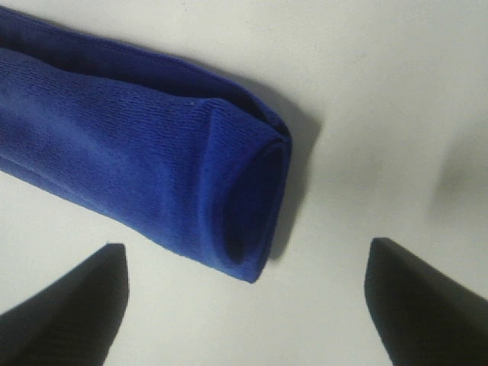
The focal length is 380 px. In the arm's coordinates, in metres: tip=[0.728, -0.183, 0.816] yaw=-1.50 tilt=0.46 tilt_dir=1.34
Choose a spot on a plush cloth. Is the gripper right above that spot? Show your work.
Plush cloth: pixel (148, 140)
Going straight down, the gripper lands at: (300, 208)
Offset right in the picture ≈ -0.058 m
Offset up in the picture ≈ 0.032 m
Picture right, in the arm's axes = (cos(yaw), sin(yaw)) = (cos(-1.50), sin(-1.50)) = (0.071, -0.997)
Picture up, in the arm's axes = (-sin(yaw), cos(yaw)) = (0.997, 0.071)
Move = offset right × picture right + offset up × picture up = -0.058 × (0.071, -0.997) + 0.032 × (0.997, 0.071) = (0.028, 0.060) m
Target = tip + move = (0.728, -0.183) + (0.028, 0.060) = (0.756, -0.123) m
Length of the move = √(0.028² + 0.060²) = 0.066 m
Lined up (within 0.02 m)? 0.066 ≥ 0.02, so no
